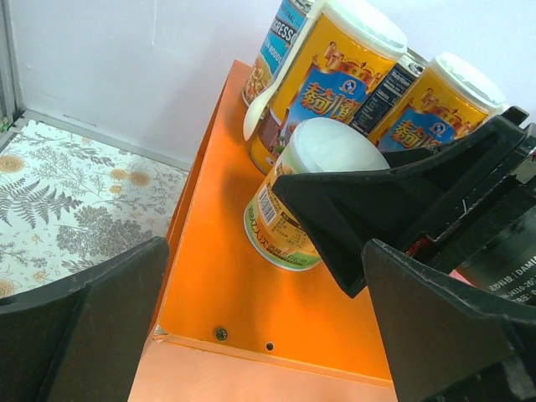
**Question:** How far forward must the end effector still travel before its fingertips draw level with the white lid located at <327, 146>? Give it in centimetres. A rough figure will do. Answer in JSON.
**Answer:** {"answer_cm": 7}

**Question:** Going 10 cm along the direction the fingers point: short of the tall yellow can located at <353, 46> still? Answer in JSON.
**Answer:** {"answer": true}

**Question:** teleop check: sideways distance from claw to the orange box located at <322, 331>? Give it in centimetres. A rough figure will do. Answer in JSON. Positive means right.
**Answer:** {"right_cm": 4}

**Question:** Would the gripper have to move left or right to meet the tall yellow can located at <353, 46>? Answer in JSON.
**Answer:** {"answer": "right"}

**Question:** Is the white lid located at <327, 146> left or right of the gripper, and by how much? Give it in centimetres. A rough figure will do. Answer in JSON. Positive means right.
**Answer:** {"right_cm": 4}

